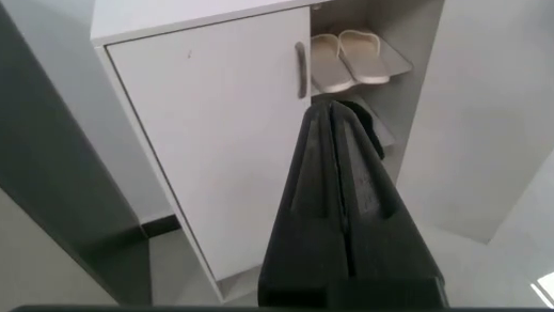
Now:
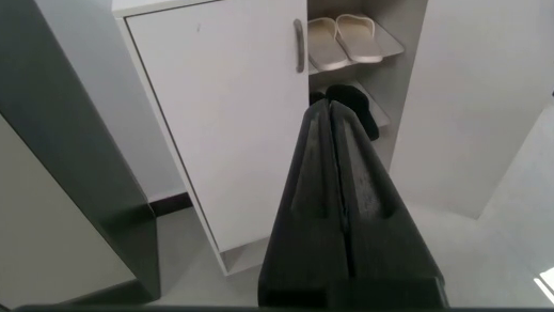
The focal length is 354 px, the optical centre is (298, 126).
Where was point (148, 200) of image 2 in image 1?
[140, 221]
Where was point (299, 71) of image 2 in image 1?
[301, 96]
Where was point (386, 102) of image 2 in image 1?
[392, 121]
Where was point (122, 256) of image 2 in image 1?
[110, 290]
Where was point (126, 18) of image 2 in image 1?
[107, 46]
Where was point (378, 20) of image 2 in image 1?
[384, 36]
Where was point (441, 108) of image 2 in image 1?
[451, 130]
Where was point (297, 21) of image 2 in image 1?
[299, 45]
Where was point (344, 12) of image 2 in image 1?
[347, 27]
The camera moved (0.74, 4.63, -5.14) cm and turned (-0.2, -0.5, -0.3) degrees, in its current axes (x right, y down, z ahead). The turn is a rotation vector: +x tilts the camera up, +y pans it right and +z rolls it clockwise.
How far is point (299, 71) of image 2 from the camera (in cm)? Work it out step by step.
In image 1: (301, 96)
Lens distortion: small
Corrected for the turn = (301, 96) rotated by (0.2, 0.5, 0.3) degrees = (304, 95)
Parallax in y = 95 - 71 = 24 px
Pixels from centre = 95 - 126 = -31 px
Depth = (focal length * move down - pixels from centre * move ahead) / parallax = (354 * 4.63 - (-31) * (-5.14)) / 24 = (1639.02 - 159.34) / 24 = 1479.68 / 24 = 61.7 cm
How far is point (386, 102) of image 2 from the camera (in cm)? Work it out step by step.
In image 1: (392, 121)
Lens distortion: small
Corrected for the turn = (392, 121) rotated by (0.2, 0.5, 0.3) degrees = (395, 120)
Parallax in y = 120 - 102 = 18 px
Pixels from centre = 120 - 126 = -6 px
Depth = (focal length * move down - pixels from centre * move ahead) / parallax = (354 * 4.63 - (-6) * (-5.14)) / 18 = (1639.02 - 30.84) / 18 = 1608.18 / 18 = 89.3 cm
